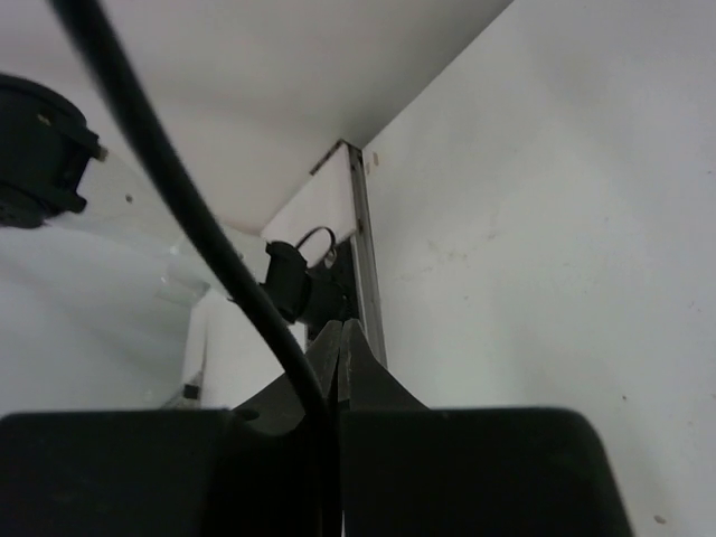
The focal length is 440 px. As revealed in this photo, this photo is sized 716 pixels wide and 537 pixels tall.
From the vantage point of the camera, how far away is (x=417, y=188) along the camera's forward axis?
53.7 centimetres

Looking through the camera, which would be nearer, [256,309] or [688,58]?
[256,309]

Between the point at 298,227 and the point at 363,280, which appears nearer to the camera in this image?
the point at 363,280

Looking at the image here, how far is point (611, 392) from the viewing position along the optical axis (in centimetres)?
29.3

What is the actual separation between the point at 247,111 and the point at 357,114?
174 mm

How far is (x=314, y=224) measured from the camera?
715mm

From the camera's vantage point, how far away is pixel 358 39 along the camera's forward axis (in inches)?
24.57

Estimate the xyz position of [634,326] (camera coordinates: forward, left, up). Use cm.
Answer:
(29.5, -18.5, -3.7)

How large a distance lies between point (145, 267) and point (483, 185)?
2.733ft

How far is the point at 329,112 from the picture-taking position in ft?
2.337

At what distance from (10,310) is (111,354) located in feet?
0.802

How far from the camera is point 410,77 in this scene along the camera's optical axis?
679 millimetres

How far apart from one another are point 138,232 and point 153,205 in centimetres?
2.7

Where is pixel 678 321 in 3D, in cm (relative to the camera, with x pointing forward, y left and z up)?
(27.6, -20.1, -3.1)

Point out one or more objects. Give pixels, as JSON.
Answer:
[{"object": "cord", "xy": [203, 214]}]

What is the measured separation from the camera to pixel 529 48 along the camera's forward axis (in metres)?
0.465

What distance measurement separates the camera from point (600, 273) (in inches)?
12.83
